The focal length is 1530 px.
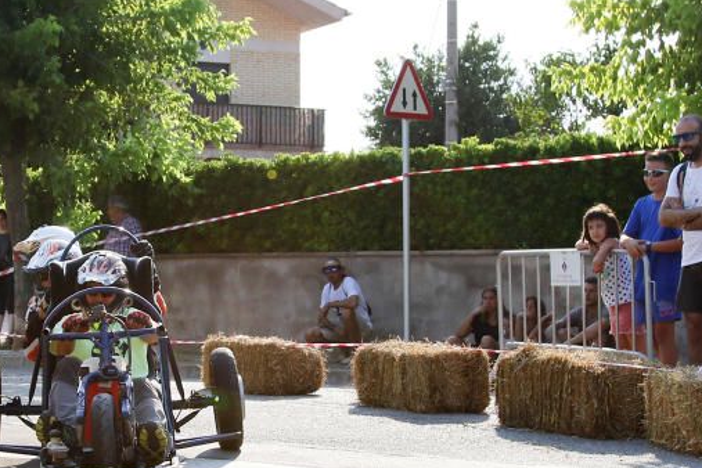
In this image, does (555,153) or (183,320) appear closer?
(555,153)

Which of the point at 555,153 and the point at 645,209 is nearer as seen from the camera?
the point at 645,209

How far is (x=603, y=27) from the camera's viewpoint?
12.2 metres

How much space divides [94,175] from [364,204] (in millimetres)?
3480

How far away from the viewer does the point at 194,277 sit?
22021 mm

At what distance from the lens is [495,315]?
15.5 m

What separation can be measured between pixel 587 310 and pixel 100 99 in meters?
8.61

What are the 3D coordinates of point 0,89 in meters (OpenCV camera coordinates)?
(-4.08, -1.69, 18.10)

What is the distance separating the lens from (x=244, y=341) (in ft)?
43.6

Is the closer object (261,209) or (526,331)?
(526,331)

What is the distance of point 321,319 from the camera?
1771 cm

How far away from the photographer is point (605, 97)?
1285cm

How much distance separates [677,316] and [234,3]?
29.1 m

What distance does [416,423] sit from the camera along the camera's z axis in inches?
409

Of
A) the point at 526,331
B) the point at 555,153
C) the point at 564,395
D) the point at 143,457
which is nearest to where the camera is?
the point at 143,457

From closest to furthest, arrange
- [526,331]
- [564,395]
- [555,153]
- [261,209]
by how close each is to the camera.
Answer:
[564,395] → [526,331] → [555,153] → [261,209]

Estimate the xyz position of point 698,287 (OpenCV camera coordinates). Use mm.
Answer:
(2309, 355, 10033)

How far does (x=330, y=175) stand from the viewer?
19.9 meters

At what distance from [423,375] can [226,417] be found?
9.46 ft

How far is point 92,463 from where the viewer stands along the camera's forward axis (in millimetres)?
7088

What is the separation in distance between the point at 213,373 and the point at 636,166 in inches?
316

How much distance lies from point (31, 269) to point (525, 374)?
3.18 meters

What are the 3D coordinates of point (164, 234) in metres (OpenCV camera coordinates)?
(-2.73, 0.01, 22.55)
